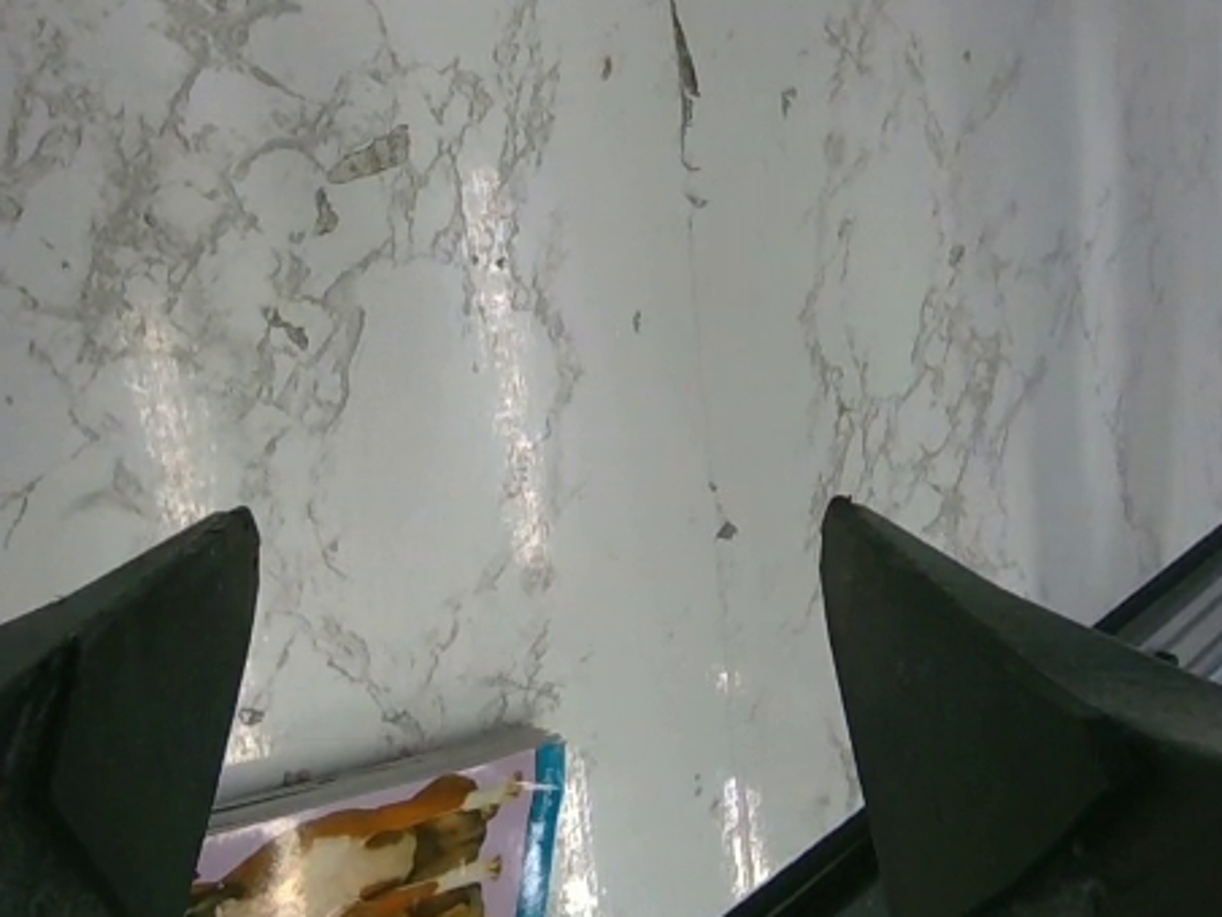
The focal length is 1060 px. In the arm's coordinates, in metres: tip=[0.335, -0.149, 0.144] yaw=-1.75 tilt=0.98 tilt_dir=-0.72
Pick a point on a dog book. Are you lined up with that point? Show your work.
Dog book: at (366, 907)
Where the gripper would land if it went straight down: (205, 438)
Gap right in the image ≈ 0.036 m
Gap up in the image ≈ -0.132 m
Image right, in the arm's axes = (cos(yaw), sin(yaw)) = (cos(-1.75), sin(-1.75)) = (-0.178, -0.984)
Image up, in the arm's axes = (-sin(yaw), cos(yaw)) = (0.984, -0.178)
Move = gap right × image right + gap up × image up = 0.036 × (-0.178, -0.984) + (-0.132) × (0.984, -0.178) = (-0.136, -0.012) m
Target = tip + move = (0.335, -0.149) + (-0.136, -0.012) = (0.199, -0.161) m
Length of the move = √((-0.136)² + (-0.012)²) = 0.137 m
Lined up (within 0.02 m)? 0.137 ≥ 0.02, so no
